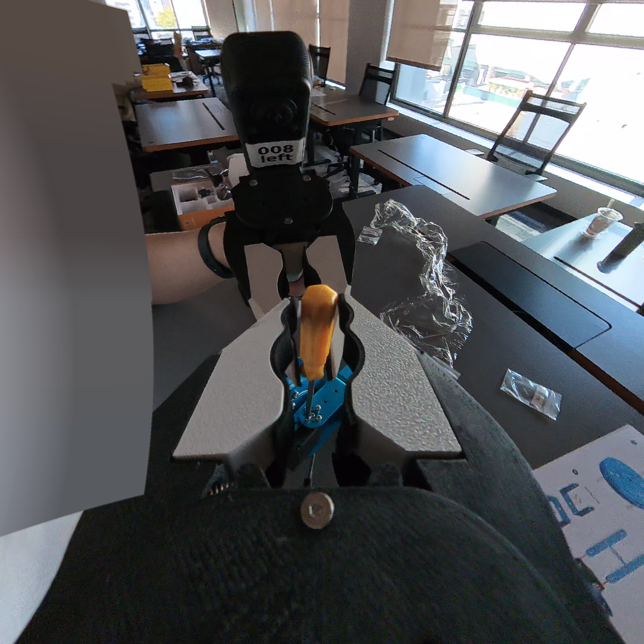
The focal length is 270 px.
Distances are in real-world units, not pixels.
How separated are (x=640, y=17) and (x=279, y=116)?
3.830 m

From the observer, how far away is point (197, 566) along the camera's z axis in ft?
0.143

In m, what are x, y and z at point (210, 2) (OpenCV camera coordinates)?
(-2.015, -5.754, 4.866)

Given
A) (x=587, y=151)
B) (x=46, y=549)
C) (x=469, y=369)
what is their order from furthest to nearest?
(x=587, y=151), (x=469, y=369), (x=46, y=549)

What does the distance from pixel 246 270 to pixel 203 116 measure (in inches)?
114.66

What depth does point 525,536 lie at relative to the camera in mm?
50

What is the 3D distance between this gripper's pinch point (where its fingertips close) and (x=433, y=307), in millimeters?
324

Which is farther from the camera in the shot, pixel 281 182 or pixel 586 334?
pixel 586 334

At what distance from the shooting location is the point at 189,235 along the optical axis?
0.318m

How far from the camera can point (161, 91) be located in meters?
2.807

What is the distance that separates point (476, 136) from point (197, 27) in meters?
5.383

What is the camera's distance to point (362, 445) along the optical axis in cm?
7.1

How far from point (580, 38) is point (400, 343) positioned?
4.061 meters

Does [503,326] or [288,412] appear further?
[503,326]

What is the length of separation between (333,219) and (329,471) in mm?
250

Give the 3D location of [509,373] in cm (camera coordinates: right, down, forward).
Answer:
(25.0, 6.9, 36.0)

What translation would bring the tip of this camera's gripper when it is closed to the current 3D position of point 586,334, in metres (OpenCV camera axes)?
(0.398, 0.032, 0.252)

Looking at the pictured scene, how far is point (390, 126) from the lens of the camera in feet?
14.035

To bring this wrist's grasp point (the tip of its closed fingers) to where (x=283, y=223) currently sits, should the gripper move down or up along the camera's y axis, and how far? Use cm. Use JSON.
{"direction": "up", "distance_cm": 5.7}

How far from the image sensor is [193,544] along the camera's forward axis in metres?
0.046

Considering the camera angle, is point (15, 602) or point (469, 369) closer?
point (15, 602)

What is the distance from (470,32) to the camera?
3.085 metres

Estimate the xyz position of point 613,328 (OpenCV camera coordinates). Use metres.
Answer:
(0.445, 0.010, 0.413)

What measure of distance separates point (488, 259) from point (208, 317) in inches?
20.52

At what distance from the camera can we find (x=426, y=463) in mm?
62

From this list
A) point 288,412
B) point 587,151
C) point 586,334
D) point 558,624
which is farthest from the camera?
point 587,151

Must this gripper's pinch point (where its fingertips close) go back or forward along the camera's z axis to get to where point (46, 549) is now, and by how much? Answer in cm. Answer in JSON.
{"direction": "forward", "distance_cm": 6.7}
